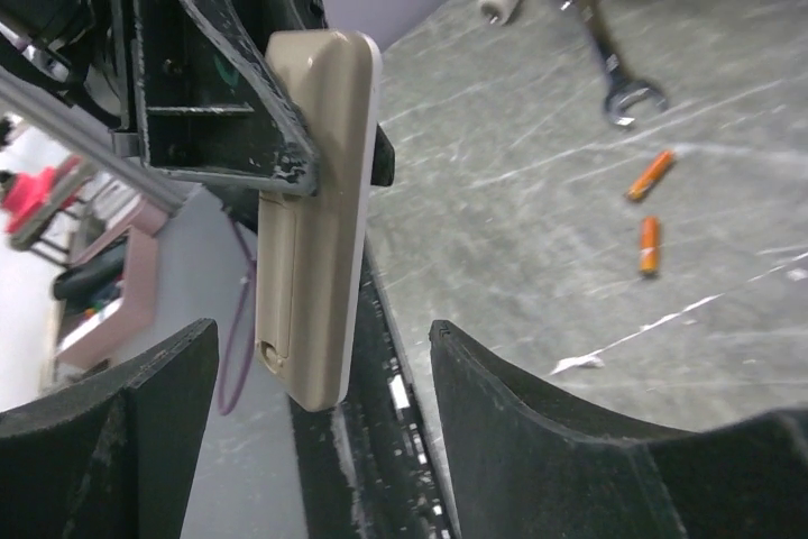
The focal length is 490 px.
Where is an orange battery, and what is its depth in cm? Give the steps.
Pixel: (651, 176)
Endpoints: (630, 199), (672, 152)
Size in pixels = sqrt((672 - 630)**2 + (199 - 152)**2) = 63 px
Real size ~ 4.6 cm
Depth = focal length * real size / size in pixels = 490 * 4.6 / 63 = 35.8 cm
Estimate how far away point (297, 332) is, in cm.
17.3
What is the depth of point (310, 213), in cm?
15.8
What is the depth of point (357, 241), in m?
0.164
